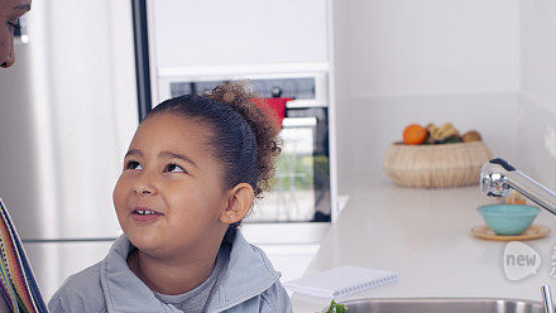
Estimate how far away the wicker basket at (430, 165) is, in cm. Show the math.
Edges: (383, 160), (490, 159)
Physical span ≈ 37.3 cm
Span in the image = √((490 − 383)² + (160 − 159)²) = 107 px
Focal length ≈ 970 px
Distance = focal length × physical span ÷ span in the image = 970 × 37.3 ÷ 107 = 338.1 cm
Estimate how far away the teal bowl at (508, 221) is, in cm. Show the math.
Edges: (477, 210), (539, 213)
Physical span ≈ 15.8 cm
Span in the image = √((539 − 477)² + (213 − 210)²) = 62 px
Distance = focal length × physical span ÷ span in the image = 970 × 15.8 ÷ 62 = 247.2 cm
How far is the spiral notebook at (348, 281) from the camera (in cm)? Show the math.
Edges: (291, 294), (393, 271)
Physical span ≈ 21.9 cm
Span in the image = √((393 − 291)² + (294 − 271)²) = 105 px
Distance = focal length × physical span ÷ span in the image = 970 × 21.9 ÷ 105 = 202.3 cm
